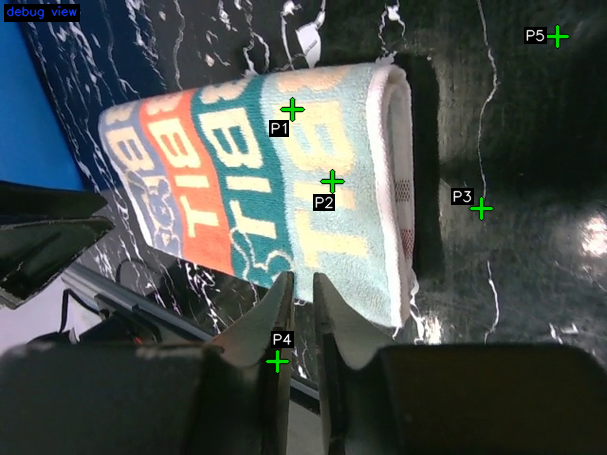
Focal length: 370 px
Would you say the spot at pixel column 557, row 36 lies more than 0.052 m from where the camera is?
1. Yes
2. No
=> 1.
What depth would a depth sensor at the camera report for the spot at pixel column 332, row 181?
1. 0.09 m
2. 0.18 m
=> 2.
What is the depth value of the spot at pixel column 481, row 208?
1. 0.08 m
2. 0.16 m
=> 2.
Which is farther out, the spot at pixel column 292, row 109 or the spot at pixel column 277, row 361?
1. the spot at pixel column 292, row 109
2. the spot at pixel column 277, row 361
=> 1.
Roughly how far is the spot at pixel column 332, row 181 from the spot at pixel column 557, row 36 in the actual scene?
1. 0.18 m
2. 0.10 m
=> 2.
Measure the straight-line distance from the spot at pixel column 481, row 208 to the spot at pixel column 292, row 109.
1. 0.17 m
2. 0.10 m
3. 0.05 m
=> 2.
